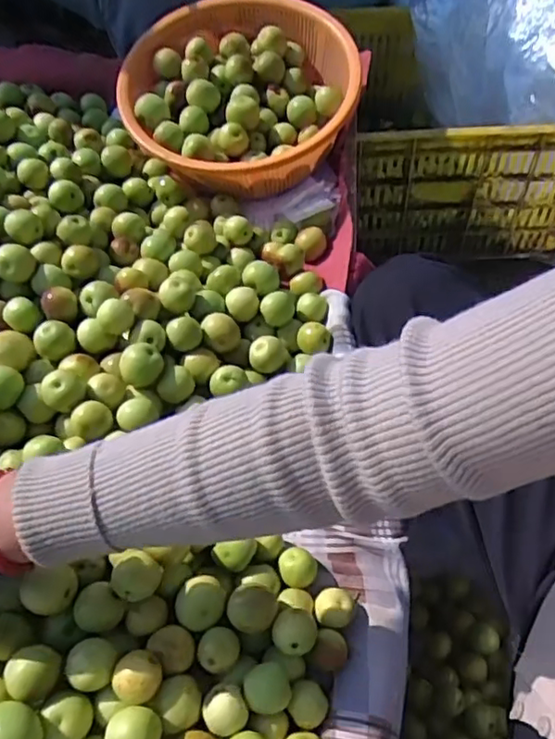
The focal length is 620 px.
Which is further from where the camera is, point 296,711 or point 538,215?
point 538,215

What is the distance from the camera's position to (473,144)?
957 millimetres

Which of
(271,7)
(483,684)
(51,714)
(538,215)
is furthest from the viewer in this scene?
(538,215)

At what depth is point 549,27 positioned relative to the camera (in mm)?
1026

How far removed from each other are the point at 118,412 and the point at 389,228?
30.10 inches

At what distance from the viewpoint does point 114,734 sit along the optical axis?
37.9cm

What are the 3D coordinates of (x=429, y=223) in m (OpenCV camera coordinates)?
(0.275, -0.261, 1.115)

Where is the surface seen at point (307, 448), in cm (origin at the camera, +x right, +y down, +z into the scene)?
(1.5, 4.0, 30.7)

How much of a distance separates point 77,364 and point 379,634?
0.335 meters

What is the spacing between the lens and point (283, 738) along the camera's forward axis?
415 mm

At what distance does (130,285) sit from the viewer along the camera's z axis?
1.966 feet

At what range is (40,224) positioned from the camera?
61.1 cm

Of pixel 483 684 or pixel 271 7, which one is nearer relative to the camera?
pixel 483 684

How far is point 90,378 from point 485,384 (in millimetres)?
364

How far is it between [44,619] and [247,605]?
0.459 ft

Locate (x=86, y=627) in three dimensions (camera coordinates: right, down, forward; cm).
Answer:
(-13.2, 18.0, 42.4)

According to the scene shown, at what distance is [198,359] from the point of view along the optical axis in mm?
555

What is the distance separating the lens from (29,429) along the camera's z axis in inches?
20.51

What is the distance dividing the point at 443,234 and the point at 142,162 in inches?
22.33

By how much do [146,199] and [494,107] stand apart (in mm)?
799

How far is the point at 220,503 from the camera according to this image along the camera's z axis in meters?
0.319

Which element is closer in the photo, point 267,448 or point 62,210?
point 267,448

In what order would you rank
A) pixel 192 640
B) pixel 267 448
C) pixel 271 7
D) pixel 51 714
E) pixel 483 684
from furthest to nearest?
1. pixel 271 7
2. pixel 483 684
3. pixel 192 640
4. pixel 51 714
5. pixel 267 448
